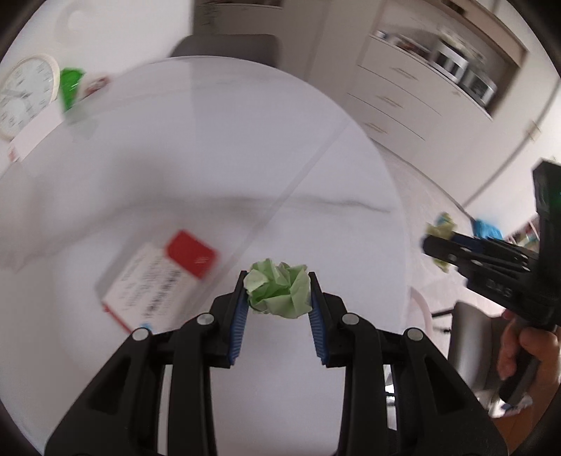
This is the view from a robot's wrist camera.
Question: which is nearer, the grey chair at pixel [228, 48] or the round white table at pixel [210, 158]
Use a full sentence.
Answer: Looking at the grey chair at pixel [228, 48] and the round white table at pixel [210, 158], what sits nearer the lens is the round white table.

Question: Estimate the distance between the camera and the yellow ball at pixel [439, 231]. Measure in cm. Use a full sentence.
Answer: The distance from the camera to the yellow ball at pixel [439, 231] is 16.4 centimeters.

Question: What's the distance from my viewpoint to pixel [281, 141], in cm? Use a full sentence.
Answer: In camera coordinates, pixel [281, 141] has a depth of 37.4 centimeters.

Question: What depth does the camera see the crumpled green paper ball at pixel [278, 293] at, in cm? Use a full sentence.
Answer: The z-distance from the camera to the crumpled green paper ball at pixel [278, 293] is 11.0 centimeters.

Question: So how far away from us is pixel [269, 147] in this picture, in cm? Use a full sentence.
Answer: By my estimate, pixel [269, 147] is 36.0 centimeters from the camera.

